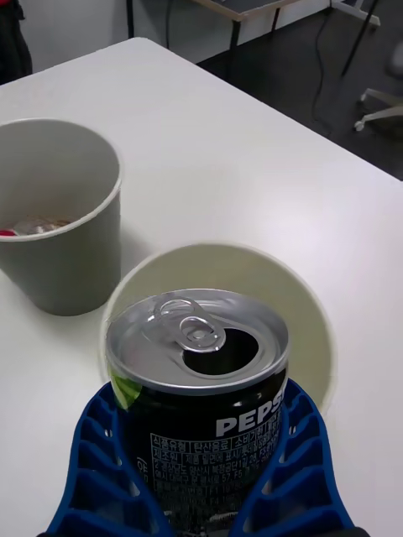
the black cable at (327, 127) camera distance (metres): 2.387
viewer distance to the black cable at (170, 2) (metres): 2.122
